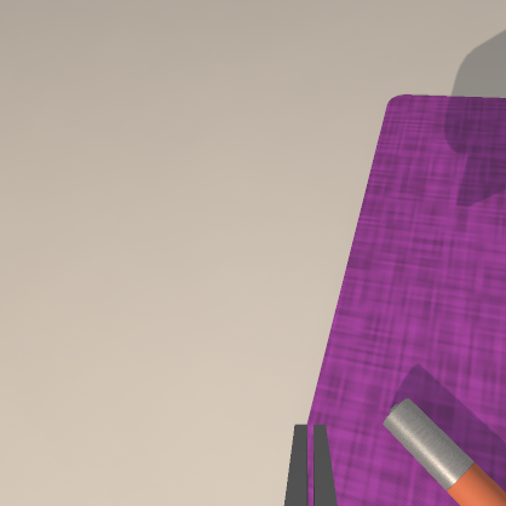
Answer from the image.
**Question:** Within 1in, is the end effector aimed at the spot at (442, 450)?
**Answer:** nope

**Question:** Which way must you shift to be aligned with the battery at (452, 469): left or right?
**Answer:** right

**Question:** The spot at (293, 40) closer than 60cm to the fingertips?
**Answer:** yep

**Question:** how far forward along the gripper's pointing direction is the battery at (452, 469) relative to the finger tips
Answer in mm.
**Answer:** 56mm

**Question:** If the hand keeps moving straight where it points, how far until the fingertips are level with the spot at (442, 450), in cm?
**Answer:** 6.1cm

